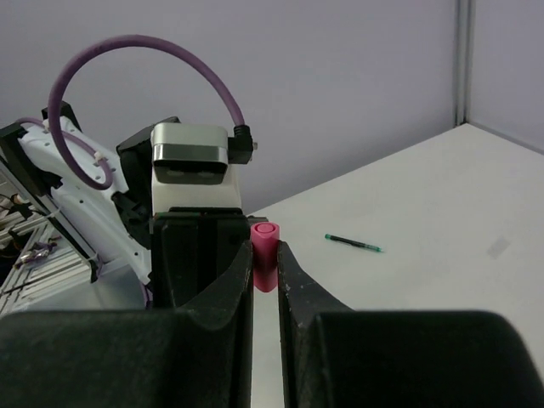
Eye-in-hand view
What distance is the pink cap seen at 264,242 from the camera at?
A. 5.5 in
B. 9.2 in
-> A
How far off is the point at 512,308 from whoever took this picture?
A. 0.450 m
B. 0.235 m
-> A
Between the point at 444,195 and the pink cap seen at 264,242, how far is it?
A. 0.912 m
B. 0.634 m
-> B
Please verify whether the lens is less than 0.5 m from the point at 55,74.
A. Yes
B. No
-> B
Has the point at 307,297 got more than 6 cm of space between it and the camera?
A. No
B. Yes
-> B
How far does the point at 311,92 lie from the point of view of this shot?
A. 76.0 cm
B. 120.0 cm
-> A
